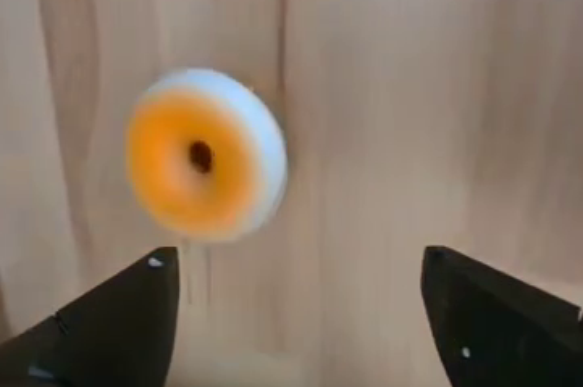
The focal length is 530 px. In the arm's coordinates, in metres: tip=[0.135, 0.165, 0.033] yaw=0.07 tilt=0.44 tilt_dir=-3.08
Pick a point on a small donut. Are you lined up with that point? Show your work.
Small donut: pixel (205, 147)
Where the gripper would land: (368, 204)
Offset right in the picture ≈ -0.047 m
Offset up in the picture ≈ 0.012 m
Picture right, in the arm's axes = (cos(yaw), sin(yaw)) = (cos(0.07), sin(0.07)) = (0.998, 0.070)
Picture up, in the arm's axes = (-sin(yaw), cos(yaw)) = (-0.070, 0.998)
Move = offset right · picture right + offset up · picture up = -0.047 · (0.998, 0.070) + 0.012 · (-0.070, 0.998) = (-0.048, 0.009) m
Target = tip + move = (0.135, 0.165) + (-0.048, 0.009) = (0.087, 0.174) m
Distance to move = √((-0.048)² + 0.009²) = 0.049 m
Lined up (within 0.02 m)? 0.049 ≥ 0.02, so no
